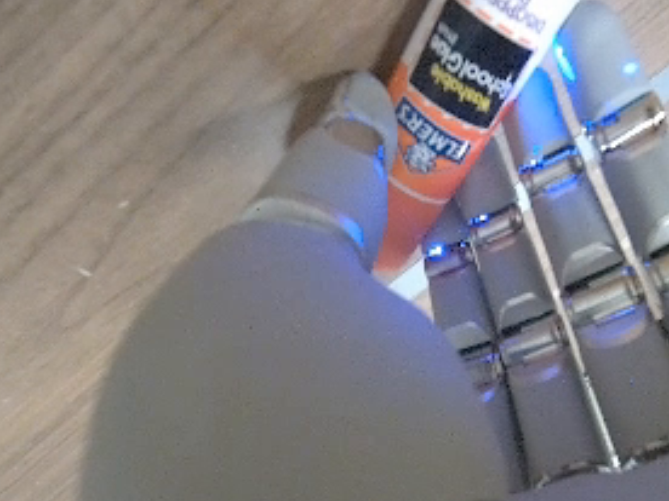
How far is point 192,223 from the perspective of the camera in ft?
0.496

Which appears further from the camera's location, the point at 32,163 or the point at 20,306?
the point at 20,306

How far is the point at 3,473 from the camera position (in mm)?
193

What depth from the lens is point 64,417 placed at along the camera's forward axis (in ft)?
0.610

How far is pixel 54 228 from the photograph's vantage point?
138mm

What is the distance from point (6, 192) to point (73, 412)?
85 mm

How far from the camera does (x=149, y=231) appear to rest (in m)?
0.148

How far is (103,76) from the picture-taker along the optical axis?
0.391 ft

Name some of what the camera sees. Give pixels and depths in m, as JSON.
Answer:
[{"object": "orange-and-white cylindrical glue stick", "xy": [488, 44], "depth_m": 0.115}]

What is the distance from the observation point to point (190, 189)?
144mm

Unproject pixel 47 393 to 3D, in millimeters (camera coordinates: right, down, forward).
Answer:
(-84, 41, 174)

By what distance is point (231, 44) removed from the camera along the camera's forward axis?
12.3 centimetres

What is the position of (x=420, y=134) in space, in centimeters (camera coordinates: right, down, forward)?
(2.1, -2.4, 12.8)

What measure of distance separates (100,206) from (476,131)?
0.088 m

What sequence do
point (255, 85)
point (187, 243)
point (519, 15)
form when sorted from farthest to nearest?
point (187, 243) → point (255, 85) → point (519, 15)

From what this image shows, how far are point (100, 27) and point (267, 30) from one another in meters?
0.031

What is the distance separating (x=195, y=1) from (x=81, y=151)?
0.125 feet

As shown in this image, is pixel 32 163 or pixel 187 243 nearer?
pixel 32 163
